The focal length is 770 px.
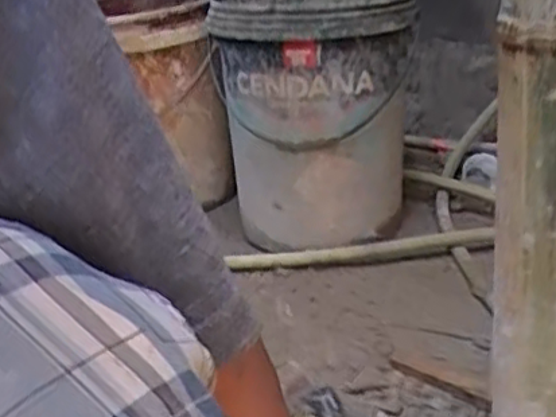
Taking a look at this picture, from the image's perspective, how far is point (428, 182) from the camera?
1.242 metres

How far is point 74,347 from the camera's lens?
6.84 inches

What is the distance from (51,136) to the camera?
0.706 feet

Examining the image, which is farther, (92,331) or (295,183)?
(295,183)

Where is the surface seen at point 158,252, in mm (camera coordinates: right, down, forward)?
(-37, 14, 241)

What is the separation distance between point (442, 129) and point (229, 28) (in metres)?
0.620

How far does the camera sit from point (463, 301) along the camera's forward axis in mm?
979

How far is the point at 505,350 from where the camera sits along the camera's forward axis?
556 millimetres

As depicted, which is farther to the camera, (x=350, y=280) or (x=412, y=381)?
(x=350, y=280)

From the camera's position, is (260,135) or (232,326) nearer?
(232,326)

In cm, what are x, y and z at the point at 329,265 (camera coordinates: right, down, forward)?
(7.4, 8.2, 110.1)

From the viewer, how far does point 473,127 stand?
134.7 cm

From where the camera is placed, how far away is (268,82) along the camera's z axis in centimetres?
99.6

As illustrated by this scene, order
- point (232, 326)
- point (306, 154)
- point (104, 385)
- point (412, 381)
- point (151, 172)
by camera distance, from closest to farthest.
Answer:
point (104, 385), point (151, 172), point (232, 326), point (412, 381), point (306, 154)

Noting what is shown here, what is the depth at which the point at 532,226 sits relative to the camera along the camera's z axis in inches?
19.94

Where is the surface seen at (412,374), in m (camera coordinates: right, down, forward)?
(0.148, 0.182, 0.834)

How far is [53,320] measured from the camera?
17.5 centimetres

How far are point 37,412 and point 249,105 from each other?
2.934 feet

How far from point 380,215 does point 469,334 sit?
0.780 feet

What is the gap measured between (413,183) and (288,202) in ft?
0.886

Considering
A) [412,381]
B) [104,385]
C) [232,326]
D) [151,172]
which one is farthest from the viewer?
[412,381]

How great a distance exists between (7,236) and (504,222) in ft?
1.323

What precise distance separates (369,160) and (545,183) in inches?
22.48
